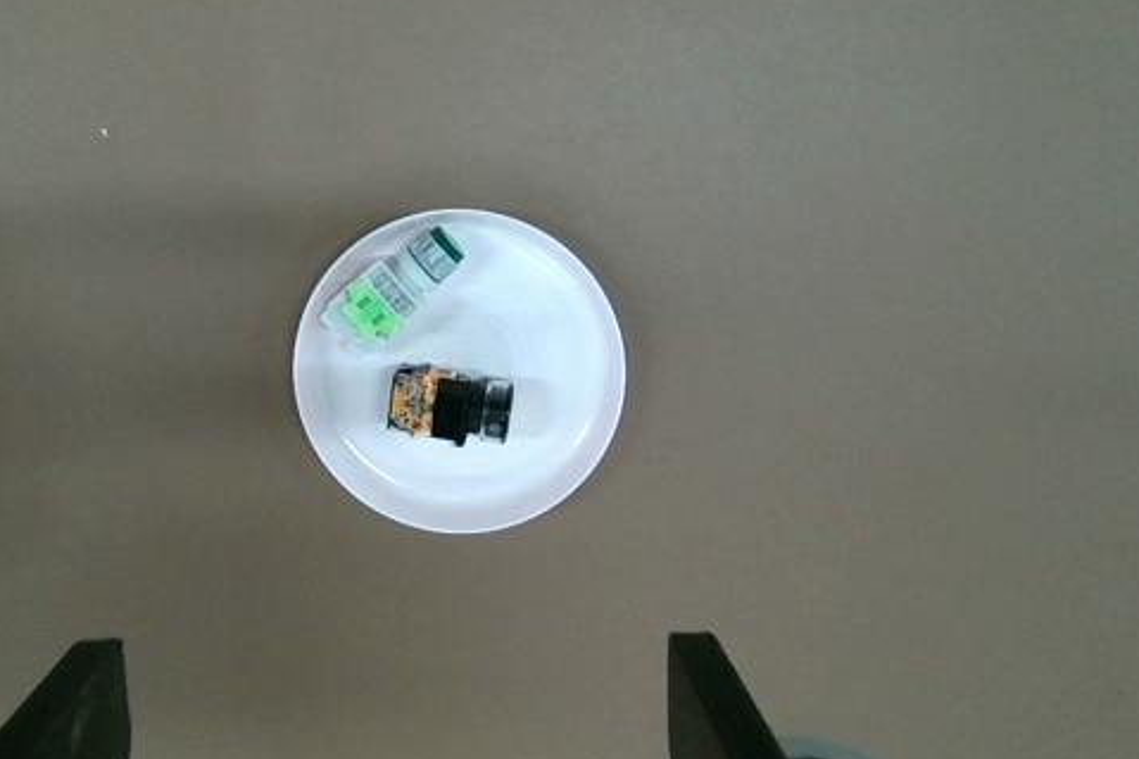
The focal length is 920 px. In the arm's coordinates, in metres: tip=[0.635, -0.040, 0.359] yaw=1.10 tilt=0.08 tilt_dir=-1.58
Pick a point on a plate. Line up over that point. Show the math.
Plate: at (524, 315)
Spot straight below the gripper: (480, 325)
Gap right in the image ≈ 0.025 m
Gap up in the image ≈ 0.006 m
Image right, in the arm's axes = (cos(yaw), sin(yaw)) = (cos(1.10), sin(1.10)) = (0.454, 0.891)
Image up, in the arm's axes = (-sin(yaw), cos(yaw)) = (-0.891, 0.454)
Move = gap right × image right + gap up × image up = 0.025 × (0.454, 0.891) + 0.006 × (-0.891, 0.454) = (0.006, 0.025) m
New position = tip + move = (0.635, -0.040) + (0.006, 0.025) = (0.641, -0.015) m
Distance to move = √(0.006² + 0.025²) = 0.026 m
Lined up before the move (within 0.02 m)? 0.026 ≥ 0.02, so no
